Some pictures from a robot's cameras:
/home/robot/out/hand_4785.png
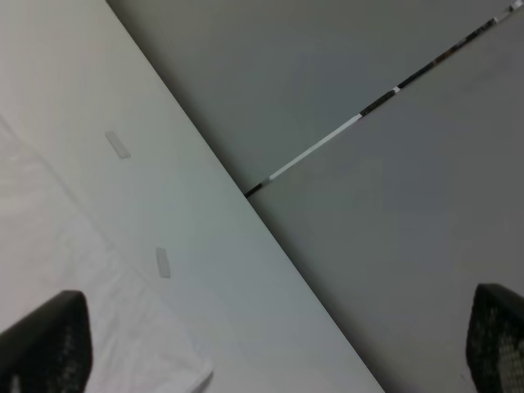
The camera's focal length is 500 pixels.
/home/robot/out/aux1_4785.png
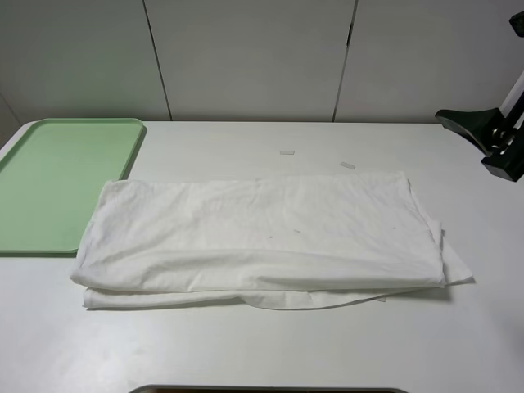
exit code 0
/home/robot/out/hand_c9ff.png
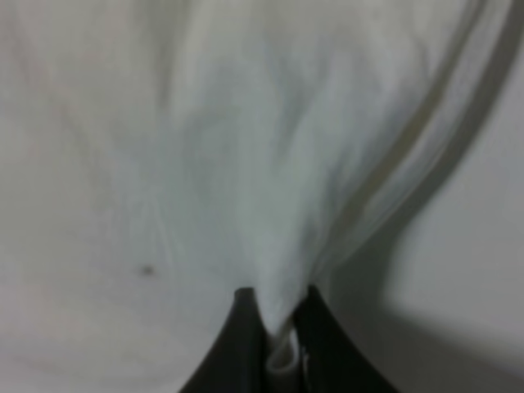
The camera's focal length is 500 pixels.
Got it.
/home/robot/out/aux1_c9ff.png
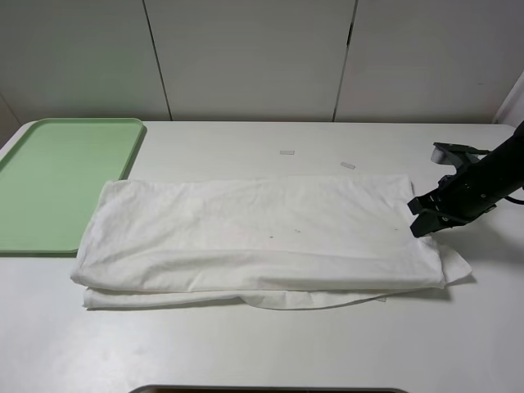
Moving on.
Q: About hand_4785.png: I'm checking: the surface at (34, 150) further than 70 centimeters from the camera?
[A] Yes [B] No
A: [B]
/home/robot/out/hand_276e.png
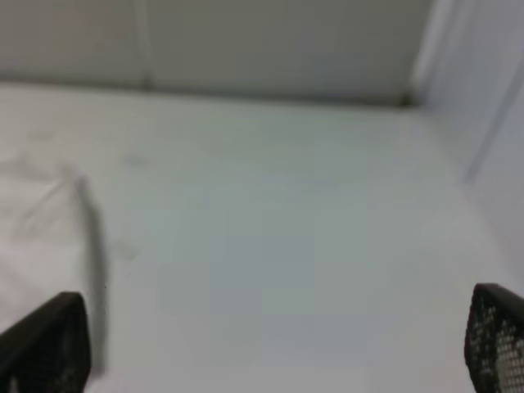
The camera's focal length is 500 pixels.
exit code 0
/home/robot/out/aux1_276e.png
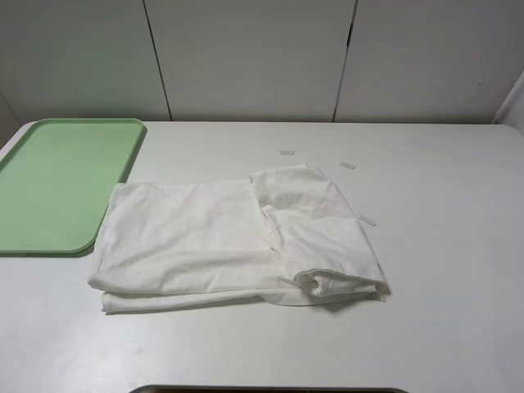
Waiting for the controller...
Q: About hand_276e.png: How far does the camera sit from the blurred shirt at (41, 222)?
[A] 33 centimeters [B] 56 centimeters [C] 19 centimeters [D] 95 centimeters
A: [B]
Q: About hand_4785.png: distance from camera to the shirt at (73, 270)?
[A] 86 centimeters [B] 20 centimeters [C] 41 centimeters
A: [C]
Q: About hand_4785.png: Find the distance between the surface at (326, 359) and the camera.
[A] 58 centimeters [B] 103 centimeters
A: [A]
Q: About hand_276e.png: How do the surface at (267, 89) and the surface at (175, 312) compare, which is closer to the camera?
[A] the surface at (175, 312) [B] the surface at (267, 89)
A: [A]
